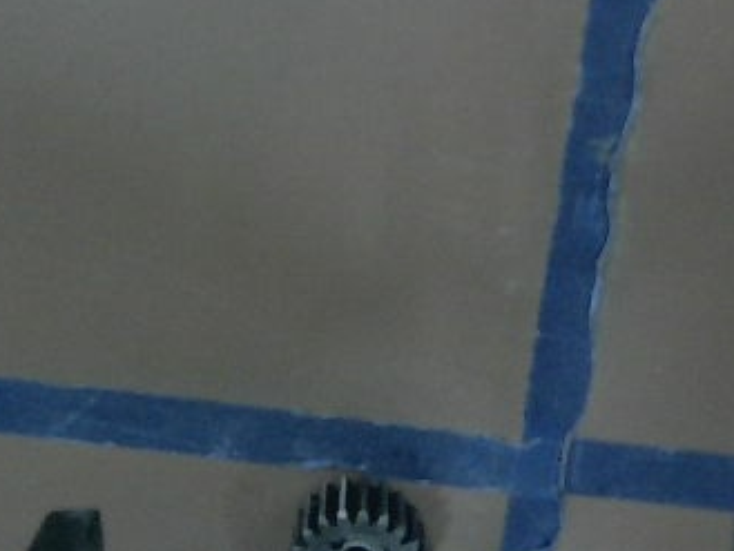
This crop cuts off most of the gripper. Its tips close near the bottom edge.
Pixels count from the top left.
Relative to the camera, the gear sits at a depth of 16.7 centimetres.
The planar move that aligns the end effector with the gear is 0.8 centimetres left and 0.7 centimetres down.
